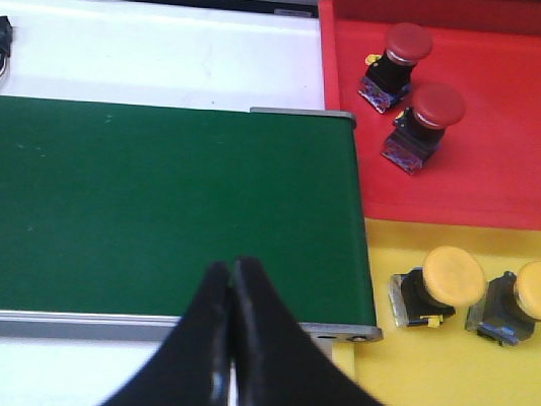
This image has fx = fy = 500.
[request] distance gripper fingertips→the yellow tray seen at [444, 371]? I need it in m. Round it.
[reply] That's about 0.29 m.
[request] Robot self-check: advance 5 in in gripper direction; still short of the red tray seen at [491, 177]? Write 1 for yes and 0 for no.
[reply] 1
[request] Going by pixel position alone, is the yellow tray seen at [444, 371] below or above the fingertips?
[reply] The yellow tray seen at [444, 371] appears below the fingertips in the camera image.
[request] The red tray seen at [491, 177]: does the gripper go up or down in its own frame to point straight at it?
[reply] For pointing at the red tray seen at [491, 177], the required vertical shift in gripper coordinates is down.
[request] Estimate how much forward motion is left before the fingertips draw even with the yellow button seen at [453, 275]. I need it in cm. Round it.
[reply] 16 cm along the approach axis.
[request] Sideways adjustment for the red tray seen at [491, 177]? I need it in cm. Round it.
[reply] About 21 cm to the right, I think.
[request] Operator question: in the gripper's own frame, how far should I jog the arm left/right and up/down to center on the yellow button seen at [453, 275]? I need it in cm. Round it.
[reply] It's 13 cm to the right and 10 cm down.
